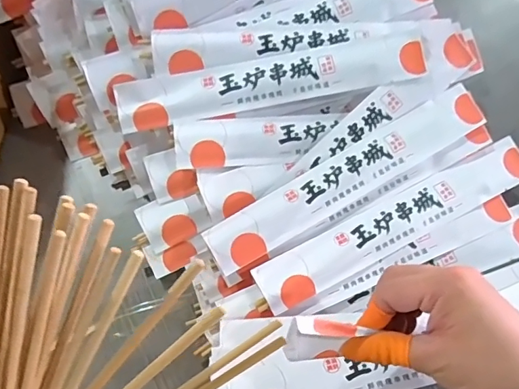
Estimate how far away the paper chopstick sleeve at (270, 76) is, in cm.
43.5
